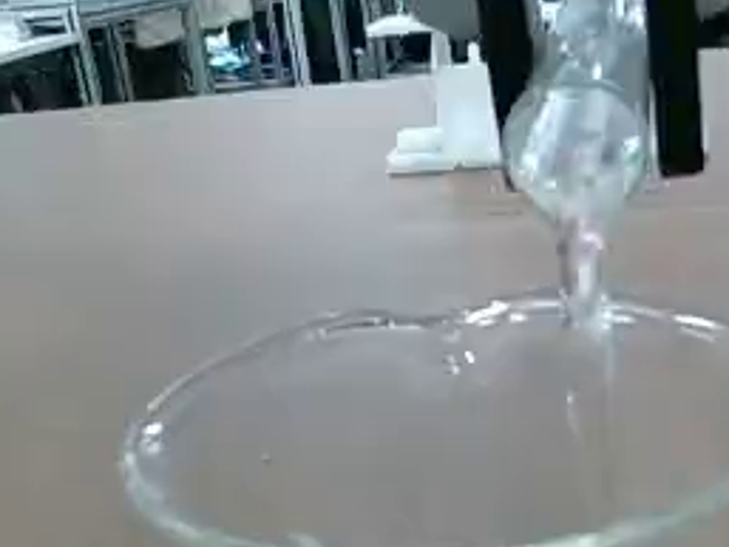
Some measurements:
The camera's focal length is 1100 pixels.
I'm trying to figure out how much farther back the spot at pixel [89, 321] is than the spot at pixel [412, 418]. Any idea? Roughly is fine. 36 centimeters
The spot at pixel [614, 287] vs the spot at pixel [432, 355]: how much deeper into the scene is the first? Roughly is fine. 31 centimeters
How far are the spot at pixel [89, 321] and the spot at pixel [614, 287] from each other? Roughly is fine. 24 centimeters
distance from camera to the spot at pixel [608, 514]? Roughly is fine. 17 centimeters
